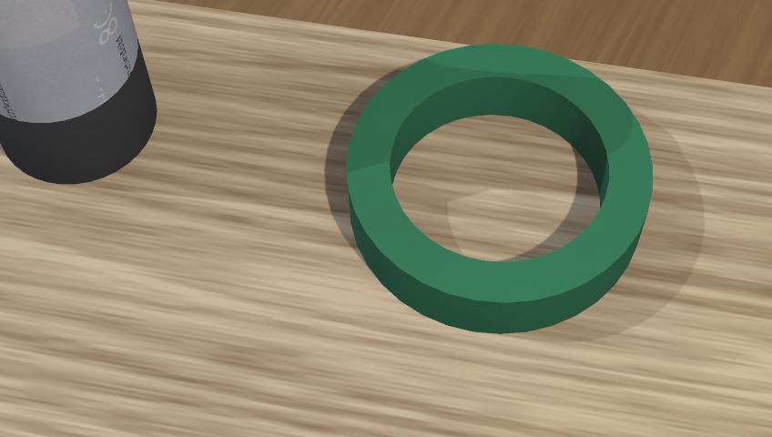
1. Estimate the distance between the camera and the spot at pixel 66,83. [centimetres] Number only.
42.3
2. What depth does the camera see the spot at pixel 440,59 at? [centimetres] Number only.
46.9
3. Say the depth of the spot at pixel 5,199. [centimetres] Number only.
46.9
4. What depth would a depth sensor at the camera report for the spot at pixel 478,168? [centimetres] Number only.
47.3
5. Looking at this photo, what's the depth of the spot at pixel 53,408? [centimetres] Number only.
42.8
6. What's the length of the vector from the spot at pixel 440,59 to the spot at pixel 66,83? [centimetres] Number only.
13.4
